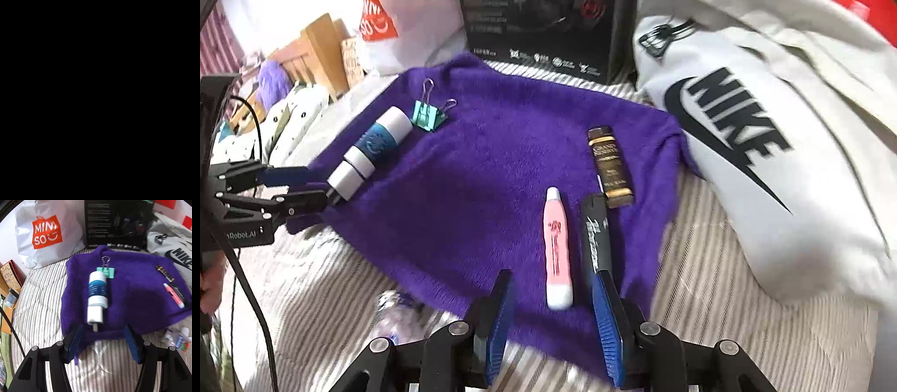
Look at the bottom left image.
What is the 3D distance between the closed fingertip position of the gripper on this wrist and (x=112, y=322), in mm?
46

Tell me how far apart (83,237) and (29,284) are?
0.241m

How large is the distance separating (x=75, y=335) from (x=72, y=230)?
0.842 feet

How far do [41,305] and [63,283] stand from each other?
8.3cm

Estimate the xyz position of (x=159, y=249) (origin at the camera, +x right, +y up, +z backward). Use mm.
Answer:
(230, 182, -247)

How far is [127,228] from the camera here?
0.224 metres

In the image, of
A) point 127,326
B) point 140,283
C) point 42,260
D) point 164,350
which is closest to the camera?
point 164,350

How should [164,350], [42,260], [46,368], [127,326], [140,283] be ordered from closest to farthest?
[164,350]
[127,326]
[46,368]
[140,283]
[42,260]

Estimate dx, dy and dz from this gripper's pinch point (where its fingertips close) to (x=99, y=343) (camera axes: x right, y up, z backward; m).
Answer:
(-0.006, -0.045, -0.026)

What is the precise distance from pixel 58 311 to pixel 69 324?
0.074 m

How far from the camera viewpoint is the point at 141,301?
0.188m

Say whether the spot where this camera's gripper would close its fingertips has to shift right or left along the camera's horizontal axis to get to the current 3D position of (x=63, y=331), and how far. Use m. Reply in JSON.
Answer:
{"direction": "left", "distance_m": 0.061}

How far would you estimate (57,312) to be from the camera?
19.1 cm

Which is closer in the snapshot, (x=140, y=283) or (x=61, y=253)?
(x=140, y=283)

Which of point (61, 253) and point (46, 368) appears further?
point (61, 253)

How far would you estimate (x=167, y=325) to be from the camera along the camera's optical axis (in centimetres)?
15.3

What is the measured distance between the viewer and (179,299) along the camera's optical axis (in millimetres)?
173

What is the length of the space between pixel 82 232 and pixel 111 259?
14.3cm

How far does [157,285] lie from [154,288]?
1.9 cm

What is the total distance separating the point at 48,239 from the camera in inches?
6.97

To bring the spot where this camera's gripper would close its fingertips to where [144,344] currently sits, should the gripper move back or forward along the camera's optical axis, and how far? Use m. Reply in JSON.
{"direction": "back", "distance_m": 0.062}

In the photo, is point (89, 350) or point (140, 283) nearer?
point (89, 350)

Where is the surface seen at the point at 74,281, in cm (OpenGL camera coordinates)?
(-4.7, 3.2, -19.4)

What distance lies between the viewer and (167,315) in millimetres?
165

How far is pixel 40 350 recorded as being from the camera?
0.065 meters

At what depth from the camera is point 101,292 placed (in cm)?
16.5

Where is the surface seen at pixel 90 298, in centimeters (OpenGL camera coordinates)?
(-1.0, -0.4, -16.2)
